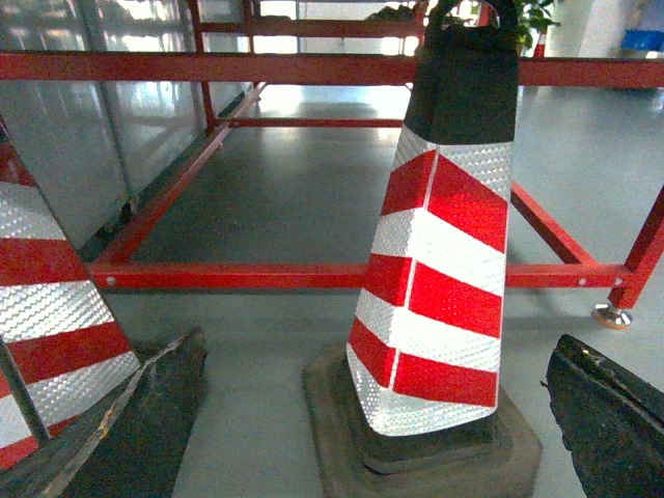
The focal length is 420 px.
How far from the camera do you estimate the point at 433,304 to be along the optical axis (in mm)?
532

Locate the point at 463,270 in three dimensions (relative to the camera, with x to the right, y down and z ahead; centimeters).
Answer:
(15.1, 1.4, 52.1)

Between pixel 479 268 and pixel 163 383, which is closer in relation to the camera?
pixel 163 383

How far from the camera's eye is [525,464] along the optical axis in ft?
2.145

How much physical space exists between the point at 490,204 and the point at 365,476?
44.2 cm

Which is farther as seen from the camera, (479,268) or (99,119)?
(99,119)

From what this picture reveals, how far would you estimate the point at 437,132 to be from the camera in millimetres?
449

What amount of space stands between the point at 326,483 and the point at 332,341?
1.066 feet

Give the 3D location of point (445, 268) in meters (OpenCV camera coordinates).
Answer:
(0.127, 0.011, 0.513)

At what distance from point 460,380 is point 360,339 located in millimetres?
164

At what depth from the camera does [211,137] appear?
1.757m

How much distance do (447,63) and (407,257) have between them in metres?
0.217

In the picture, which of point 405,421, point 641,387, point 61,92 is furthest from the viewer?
point 61,92

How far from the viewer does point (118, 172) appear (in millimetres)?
1220

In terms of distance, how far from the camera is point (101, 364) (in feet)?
1.944

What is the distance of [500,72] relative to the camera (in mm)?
438

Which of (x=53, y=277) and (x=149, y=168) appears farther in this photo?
(x=149, y=168)

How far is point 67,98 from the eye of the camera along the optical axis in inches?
39.35

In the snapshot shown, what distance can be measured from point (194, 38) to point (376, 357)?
1.820 m

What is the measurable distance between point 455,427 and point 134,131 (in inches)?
49.48

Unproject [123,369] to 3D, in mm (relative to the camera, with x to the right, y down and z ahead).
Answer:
(-328, 168, 629)

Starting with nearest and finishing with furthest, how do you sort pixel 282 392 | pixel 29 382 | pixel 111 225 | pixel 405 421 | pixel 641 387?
pixel 641 387 → pixel 29 382 → pixel 405 421 → pixel 282 392 → pixel 111 225

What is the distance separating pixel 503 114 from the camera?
45.3 cm
